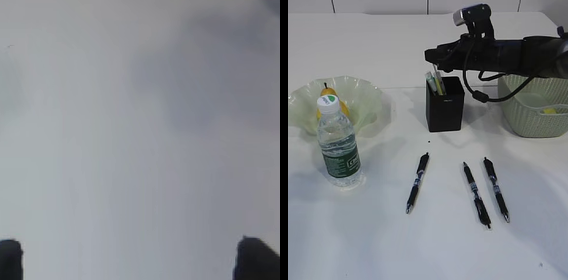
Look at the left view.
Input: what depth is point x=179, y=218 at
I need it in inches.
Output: The depth is 10.7 in.
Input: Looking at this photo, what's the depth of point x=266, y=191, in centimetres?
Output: 27.8 cm.
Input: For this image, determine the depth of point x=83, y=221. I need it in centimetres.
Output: The depth is 26.7 cm.
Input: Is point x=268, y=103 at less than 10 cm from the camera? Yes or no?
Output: no
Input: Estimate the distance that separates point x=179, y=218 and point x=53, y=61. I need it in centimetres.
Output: Around 11.3 cm, point to point.
